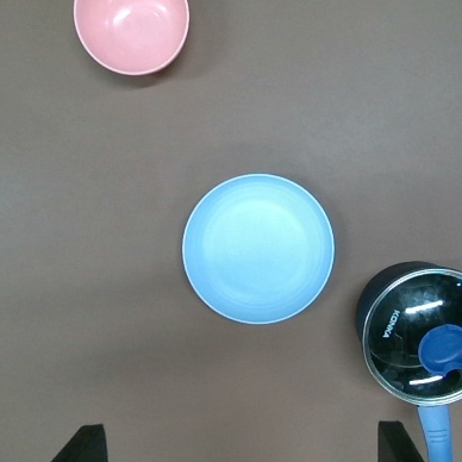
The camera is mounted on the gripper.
the depth at the pink plate near (131, 18)? Answer in a sentence.

The depth is 590 millimetres.

Planning a pinch grasp on the blue plate near (258, 237): how wide is it? Tell me briefly.

Probably around 203 millimetres.

How far does the blue plate near (258, 237) lie from the point of view of this shot? Tell me briefly.

Maybe 630 millimetres.

